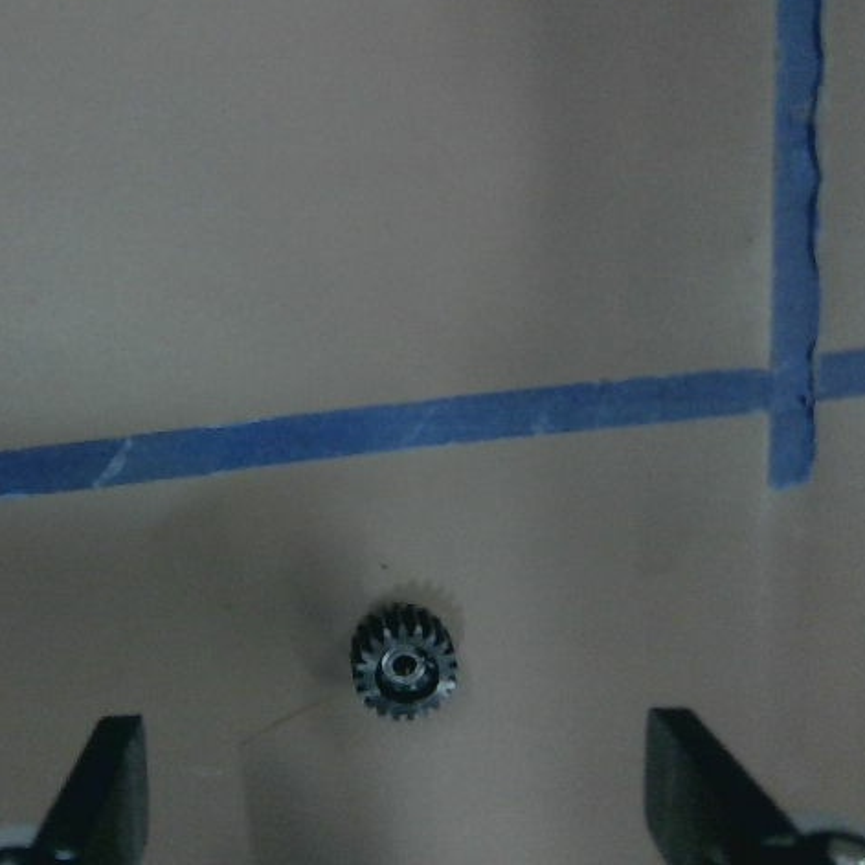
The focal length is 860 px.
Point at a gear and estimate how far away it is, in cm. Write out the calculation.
Position in the image: (403, 649)
Edge pixels: (355, 678), (452, 645)
Size in the image = sqrt((452 - 355)^2 + (678 - 645)^2) = 102 px
Physical size: about 2.3 cm
Distance = focal length * physical size / size in the image = 860 * 2.3 / 102 = 19.4 cm
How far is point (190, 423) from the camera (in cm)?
17.5
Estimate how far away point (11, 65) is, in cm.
15.6
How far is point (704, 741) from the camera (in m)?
0.12
